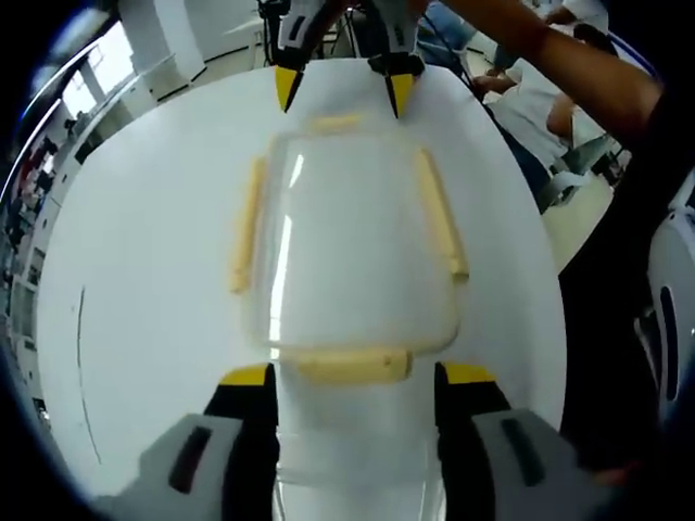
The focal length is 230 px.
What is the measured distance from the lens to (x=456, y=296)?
14.1 centimetres

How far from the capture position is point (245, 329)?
0.437 ft

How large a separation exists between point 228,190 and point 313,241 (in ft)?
0.33

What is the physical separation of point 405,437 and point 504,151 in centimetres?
29.0

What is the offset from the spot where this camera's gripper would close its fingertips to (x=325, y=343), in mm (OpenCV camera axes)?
(-14, -1, 6)

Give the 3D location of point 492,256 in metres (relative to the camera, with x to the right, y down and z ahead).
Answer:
(0.107, -0.003, 0.151)

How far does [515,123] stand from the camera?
0.50 metres

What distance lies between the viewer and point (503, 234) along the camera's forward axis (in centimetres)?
15.8

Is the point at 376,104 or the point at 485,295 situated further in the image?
the point at 376,104

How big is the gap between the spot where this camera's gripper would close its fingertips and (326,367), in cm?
1.8

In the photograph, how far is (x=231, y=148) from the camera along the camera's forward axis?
0.20m

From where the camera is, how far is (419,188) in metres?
0.17

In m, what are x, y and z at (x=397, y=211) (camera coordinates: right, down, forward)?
(0.033, -0.036, 0.164)

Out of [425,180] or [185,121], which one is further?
[185,121]

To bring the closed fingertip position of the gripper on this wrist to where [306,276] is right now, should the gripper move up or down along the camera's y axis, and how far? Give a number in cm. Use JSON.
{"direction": "up", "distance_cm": 4.0}

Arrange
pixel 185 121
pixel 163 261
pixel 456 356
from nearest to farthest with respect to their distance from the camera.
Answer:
pixel 456 356 → pixel 163 261 → pixel 185 121

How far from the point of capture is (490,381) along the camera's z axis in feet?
0.26

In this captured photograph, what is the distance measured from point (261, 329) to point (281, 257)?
0.05 meters

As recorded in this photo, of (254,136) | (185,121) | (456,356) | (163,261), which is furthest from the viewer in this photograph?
(185,121)

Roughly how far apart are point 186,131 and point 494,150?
40.7cm

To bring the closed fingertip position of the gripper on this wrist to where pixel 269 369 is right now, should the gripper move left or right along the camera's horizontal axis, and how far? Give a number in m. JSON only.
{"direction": "left", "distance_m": 0.036}

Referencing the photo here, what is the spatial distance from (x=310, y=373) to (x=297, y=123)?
23.4 cm

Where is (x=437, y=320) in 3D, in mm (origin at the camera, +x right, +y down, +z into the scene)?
(53, 38, 135)

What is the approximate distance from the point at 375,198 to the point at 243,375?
0.14 metres

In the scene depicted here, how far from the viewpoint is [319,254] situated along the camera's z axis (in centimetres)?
15.2

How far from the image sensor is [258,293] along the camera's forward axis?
5.58 inches

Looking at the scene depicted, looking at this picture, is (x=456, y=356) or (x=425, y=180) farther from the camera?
(x=425, y=180)
